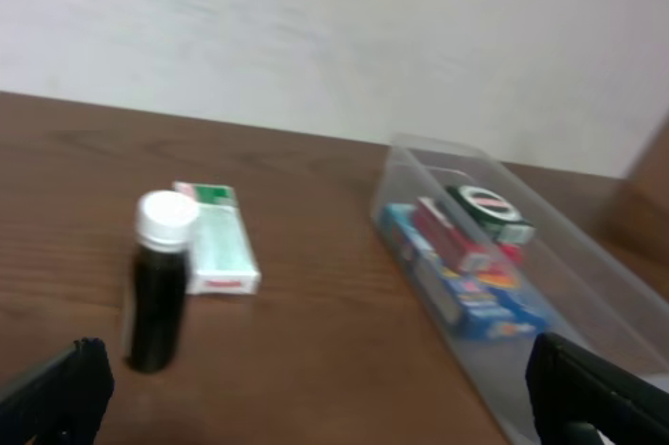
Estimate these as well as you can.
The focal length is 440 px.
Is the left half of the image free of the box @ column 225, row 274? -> No.
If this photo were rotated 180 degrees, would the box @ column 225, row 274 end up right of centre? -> Yes.
